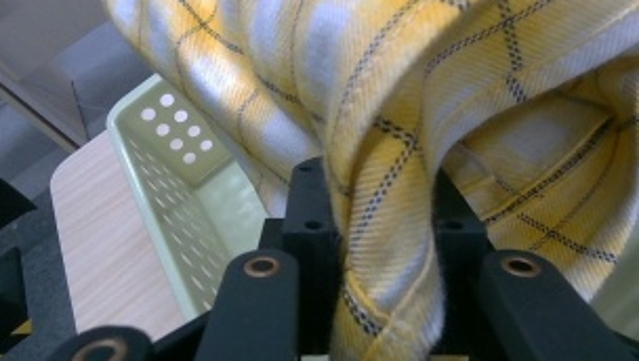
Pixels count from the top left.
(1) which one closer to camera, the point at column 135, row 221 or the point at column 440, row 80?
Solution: The point at column 440, row 80.
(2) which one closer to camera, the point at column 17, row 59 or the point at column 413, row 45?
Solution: The point at column 413, row 45.
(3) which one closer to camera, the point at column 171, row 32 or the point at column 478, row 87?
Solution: The point at column 478, row 87.
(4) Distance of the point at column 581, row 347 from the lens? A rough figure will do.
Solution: 5 centimeters.
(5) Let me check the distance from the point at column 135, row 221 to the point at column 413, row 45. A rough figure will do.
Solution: 32 centimeters.
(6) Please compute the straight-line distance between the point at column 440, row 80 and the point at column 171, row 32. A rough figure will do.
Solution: 8 centimeters.
